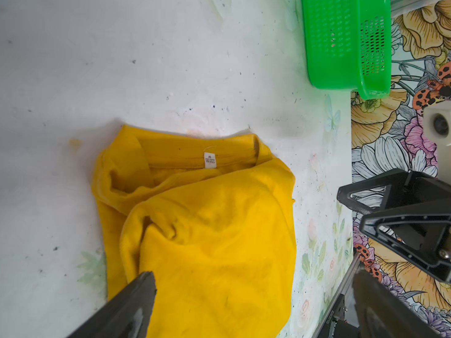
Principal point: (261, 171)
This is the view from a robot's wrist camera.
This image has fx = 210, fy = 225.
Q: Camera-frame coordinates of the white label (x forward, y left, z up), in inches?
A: (8.1, 1.8, 0.4)
